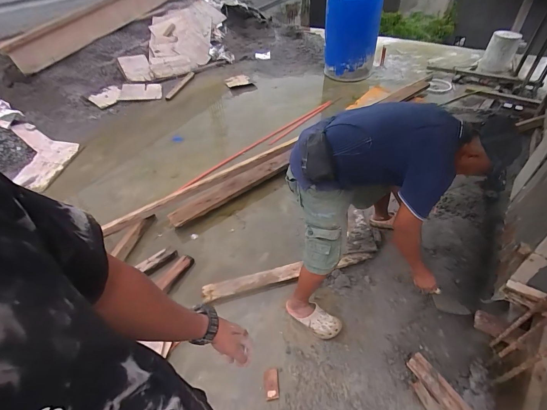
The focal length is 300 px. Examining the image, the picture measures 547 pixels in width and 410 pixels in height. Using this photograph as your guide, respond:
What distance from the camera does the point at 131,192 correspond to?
2123 mm

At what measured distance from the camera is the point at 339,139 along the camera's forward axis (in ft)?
3.424

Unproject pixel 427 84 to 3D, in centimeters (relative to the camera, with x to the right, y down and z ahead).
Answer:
(129.4, -101.0, 241.8)

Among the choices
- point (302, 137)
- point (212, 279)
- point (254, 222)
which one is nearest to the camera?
point (302, 137)

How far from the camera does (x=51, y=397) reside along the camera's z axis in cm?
18.7

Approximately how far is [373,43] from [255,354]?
2454mm

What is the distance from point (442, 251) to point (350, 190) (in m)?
0.679

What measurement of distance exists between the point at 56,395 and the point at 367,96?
114.50 inches

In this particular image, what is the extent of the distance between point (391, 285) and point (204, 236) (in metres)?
1.099

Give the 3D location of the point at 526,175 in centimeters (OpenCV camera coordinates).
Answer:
(138.2, -16.0, 153.8)

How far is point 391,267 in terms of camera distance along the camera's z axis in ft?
5.000

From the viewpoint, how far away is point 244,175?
2023 millimetres

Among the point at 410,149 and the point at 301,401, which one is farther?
the point at 301,401

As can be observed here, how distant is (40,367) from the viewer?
0.605 ft

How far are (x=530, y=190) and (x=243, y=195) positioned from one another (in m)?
1.595

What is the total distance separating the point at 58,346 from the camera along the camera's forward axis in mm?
201

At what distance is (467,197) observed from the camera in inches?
67.08

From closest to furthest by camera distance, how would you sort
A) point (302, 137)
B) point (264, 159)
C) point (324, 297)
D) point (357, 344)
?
point (302, 137), point (357, 344), point (324, 297), point (264, 159)

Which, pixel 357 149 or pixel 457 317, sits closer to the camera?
pixel 357 149

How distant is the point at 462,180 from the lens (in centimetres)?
177.5

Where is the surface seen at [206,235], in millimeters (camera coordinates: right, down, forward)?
(-398, 183, 1839)

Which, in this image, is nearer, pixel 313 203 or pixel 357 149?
pixel 357 149

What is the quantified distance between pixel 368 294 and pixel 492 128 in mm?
928
